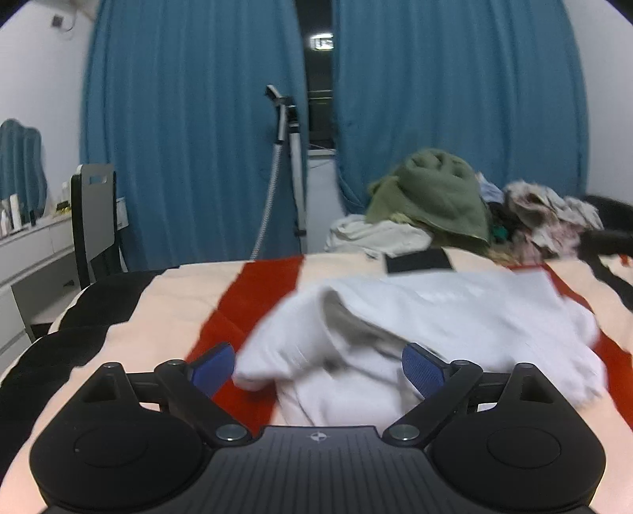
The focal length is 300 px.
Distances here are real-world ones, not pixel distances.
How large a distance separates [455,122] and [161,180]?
153.8cm

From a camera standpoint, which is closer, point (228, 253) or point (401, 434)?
point (401, 434)

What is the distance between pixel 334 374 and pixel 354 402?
0.084 ft

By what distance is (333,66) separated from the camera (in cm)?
113.2

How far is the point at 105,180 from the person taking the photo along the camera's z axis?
922mm

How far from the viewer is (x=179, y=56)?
3.526ft

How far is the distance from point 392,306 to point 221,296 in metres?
0.222

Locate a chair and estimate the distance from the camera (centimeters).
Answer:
[95, 221], 87.9 centimeters

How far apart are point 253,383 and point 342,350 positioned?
6.6cm

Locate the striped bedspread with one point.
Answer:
(178,292)

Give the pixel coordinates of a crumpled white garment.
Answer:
(415, 320)

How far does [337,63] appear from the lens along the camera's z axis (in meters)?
1.122

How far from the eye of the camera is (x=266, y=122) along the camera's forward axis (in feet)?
4.065

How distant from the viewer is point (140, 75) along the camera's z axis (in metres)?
1.091

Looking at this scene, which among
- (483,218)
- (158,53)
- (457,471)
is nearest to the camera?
(457,471)

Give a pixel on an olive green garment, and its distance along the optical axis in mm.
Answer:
(435, 193), 884 mm

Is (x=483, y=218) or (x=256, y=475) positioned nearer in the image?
(x=256, y=475)

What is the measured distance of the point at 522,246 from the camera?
2.965 ft

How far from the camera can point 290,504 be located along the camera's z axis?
0.139 ft

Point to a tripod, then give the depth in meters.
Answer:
(293,158), 1.079 meters

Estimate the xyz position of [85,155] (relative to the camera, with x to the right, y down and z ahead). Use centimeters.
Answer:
(-139.2, -73.3, 123.1)

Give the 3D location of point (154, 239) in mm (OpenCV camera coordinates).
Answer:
(-905, -217, 1429)
